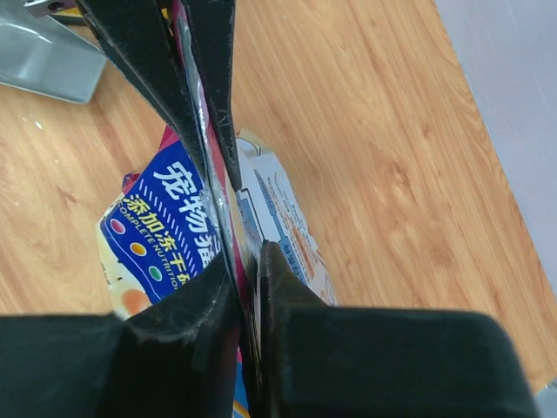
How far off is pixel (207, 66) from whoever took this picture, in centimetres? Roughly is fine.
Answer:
11 cm
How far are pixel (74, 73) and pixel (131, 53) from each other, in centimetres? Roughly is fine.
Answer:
30 cm
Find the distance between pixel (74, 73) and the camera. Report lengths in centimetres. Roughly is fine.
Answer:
34 cm
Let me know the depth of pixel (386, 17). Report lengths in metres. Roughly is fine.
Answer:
0.47 m
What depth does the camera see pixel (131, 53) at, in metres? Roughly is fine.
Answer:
0.10 m
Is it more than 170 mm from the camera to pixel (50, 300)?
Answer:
yes
